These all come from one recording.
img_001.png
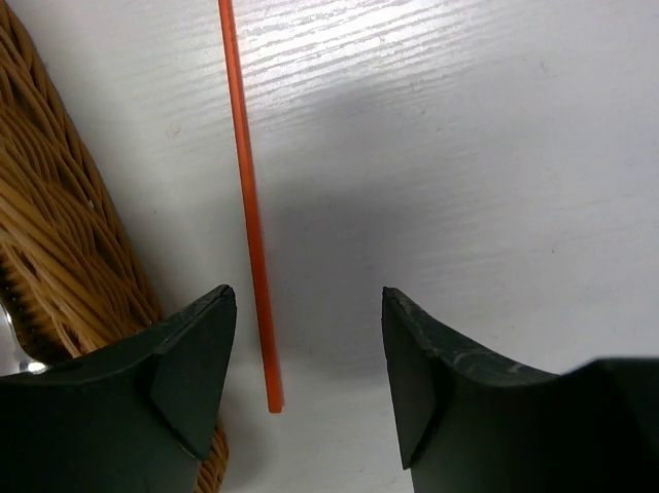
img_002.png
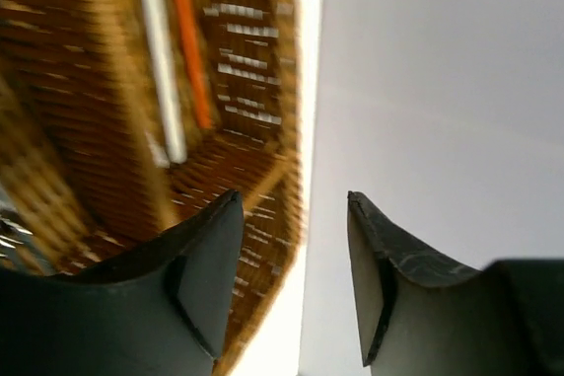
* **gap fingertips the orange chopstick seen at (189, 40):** 10.8 centimetres.
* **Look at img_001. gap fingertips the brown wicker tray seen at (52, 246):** 8.7 centimetres.
